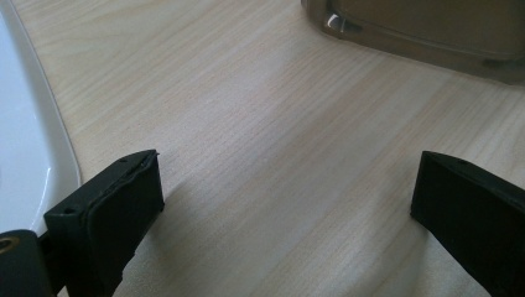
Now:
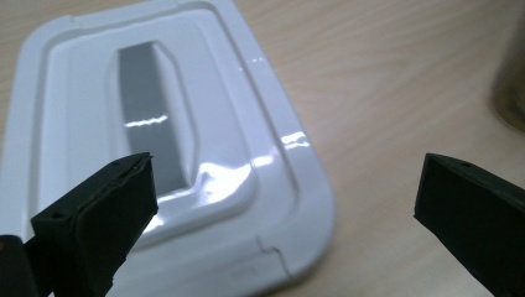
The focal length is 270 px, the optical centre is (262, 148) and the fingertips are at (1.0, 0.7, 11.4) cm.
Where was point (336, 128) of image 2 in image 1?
[104, 82]
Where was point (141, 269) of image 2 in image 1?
out of view
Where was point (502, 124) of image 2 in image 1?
[318, 34]
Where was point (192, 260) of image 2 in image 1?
out of view
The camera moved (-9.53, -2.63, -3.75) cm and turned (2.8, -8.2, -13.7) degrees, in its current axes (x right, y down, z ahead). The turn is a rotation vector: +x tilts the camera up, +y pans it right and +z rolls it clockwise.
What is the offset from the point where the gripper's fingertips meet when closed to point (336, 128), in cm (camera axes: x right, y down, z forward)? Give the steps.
Match in image 1: (104, 82)
Lens distortion: small
Corrected for the turn = (104, 82) rotated by (-2.8, 8.2, 13.7) degrees = (170, 71)
Shift in x = 170 - 336 = -166 px
Pixels from centre = 170 - 262 = -92 px
Depth = (focal length × move right - pixels from centre × move ahead) / shift = (270 × (-9.53) - (-92) × (-3.75)) / (-166) = (-2573.1 - 345) / (-166) = -2918.1 / (-166) = 17.6 cm
Right of the camera = (x - centre x) × depth / focal length = (336 - 262) × 17.6 / 270 = 4.8 cm
Down from the camera = (y - centre y) × depth / focal length = (128 - 148) × 17.6 / 270 = -1.3 cm
From the fingertips = (right, down, depth) - fingertips = (4.8, -1.3, 17.6) - (1.0, 0.7, 11.4) = (3.8, -2.0, 6.2) cm
Would closing now pinch that exact spot? no
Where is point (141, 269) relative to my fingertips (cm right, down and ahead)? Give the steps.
Match in image 1: out of view, so can't triangulate
Depth ≈ 12.9 cm
Right of the camera = (x - centre x) × depth / focal length = (141 - 262) × 12.9 / 270 = -5.8 cm
Down from the camera = (y - centre y) × depth / focal length = (269 - 148) × 12.9 / 270 = 5.8 cm
From the fingertips = (right, down, depth) - fingertips = (-5.8, 5.8, 12.9) - (1.0, 0.7, 11.4) = (-6.8, 5.1, 1.5) cm
Would closing now pinch that exact spot? no
